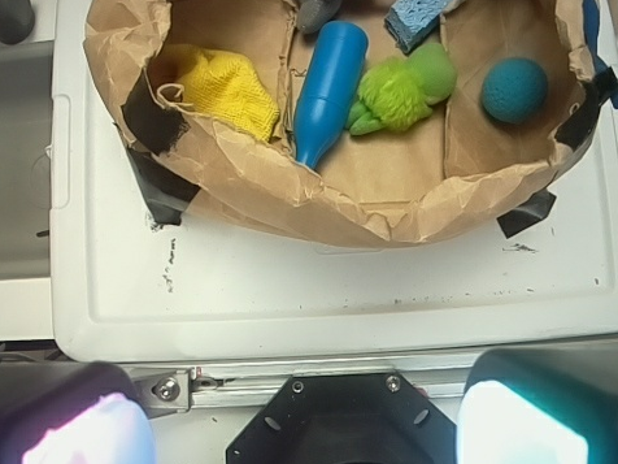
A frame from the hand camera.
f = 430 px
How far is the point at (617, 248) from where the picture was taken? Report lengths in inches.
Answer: Roughly 11.1in.
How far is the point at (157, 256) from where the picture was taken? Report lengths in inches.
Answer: Roughly 11.1in.
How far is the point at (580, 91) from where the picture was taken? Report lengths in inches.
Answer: Roughly 6.9in.
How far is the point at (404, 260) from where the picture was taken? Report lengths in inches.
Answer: Roughly 11.0in.
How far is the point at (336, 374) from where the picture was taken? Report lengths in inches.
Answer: Roughly 10.8in.
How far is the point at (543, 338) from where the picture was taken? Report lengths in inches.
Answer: Roughly 10.9in.
